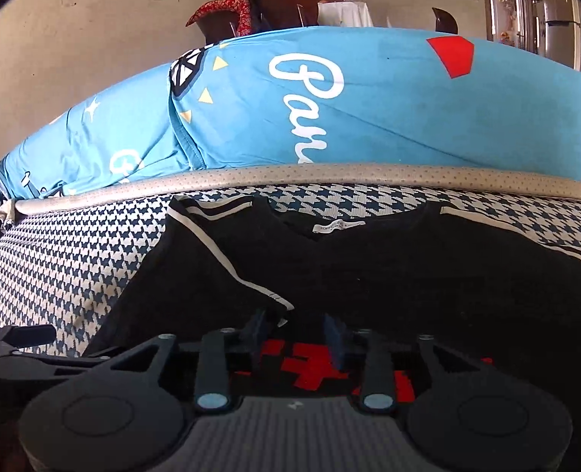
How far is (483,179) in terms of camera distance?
10.09 inches

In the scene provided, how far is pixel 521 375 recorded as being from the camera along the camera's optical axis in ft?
0.363

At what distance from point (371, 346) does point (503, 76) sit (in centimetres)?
34.3

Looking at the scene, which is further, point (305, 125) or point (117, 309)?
point (305, 125)

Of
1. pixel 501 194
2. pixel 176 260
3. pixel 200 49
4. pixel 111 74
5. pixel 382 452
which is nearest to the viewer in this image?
pixel 382 452

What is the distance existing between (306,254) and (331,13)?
174.7 cm

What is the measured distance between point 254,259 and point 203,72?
0.256 metres

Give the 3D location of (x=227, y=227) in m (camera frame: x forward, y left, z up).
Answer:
(0.250, 0.056, 0.008)

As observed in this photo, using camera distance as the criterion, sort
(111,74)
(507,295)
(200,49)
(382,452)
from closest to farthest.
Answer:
(382,452)
(507,295)
(200,49)
(111,74)

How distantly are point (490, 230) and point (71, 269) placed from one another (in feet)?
1.477

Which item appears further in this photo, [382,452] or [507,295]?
[507,295]

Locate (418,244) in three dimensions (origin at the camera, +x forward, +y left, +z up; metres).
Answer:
(0.192, -0.093, -0.005)

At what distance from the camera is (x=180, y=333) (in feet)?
0.584

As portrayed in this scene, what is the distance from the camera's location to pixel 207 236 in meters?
0.224

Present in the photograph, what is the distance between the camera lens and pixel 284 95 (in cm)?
29.5

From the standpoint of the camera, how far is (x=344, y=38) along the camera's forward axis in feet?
0.839

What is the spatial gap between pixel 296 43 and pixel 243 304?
282 millimetres

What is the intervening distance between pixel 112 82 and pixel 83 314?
4.645 ft

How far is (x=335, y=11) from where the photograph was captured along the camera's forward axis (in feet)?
4.208

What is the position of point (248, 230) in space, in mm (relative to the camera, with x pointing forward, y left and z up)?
(241, 36, 5)

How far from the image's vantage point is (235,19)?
1139 mm

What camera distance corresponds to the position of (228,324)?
0.177 metres

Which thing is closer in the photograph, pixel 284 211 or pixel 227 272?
pixel 227 272
